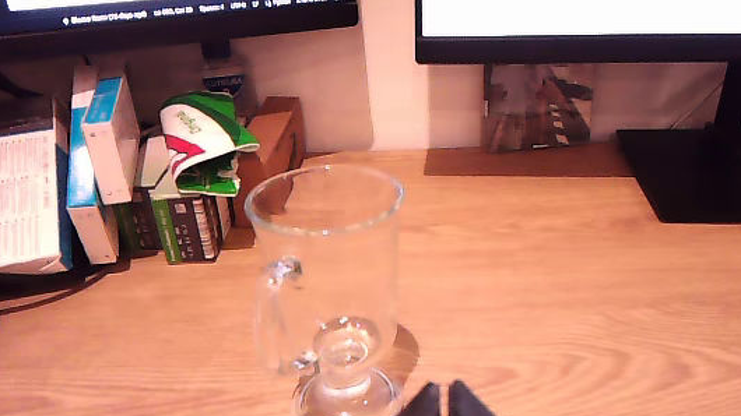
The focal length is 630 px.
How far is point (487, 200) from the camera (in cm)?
49.7
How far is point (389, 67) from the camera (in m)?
0.556
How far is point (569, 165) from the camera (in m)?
0.553
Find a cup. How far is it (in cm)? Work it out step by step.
Pixel: (298, 331)
Endpoints: (256, 304), (396, 304)
Size in pixels = 396 - 256 = 140 px
Actual size ~ 5.7 cm
Distance from the camera = focal length * actual size / size in pixels = 630 * 5.7 / 140 = 25.6 cm
